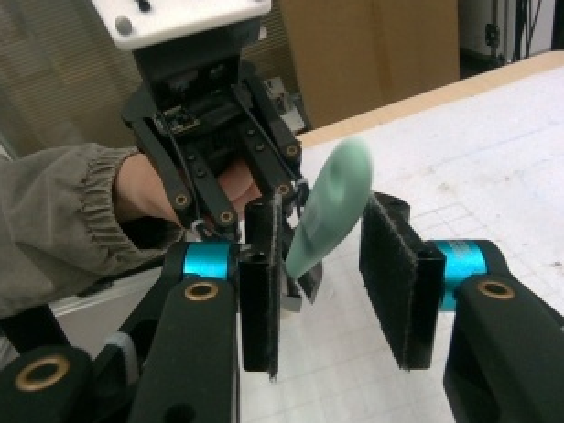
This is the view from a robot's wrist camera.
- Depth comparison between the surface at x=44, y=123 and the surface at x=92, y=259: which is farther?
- The surface at x=44, y=123 is deeper.
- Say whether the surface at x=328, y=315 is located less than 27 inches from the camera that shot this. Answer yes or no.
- yes
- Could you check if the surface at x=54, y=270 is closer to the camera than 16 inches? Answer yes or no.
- yes
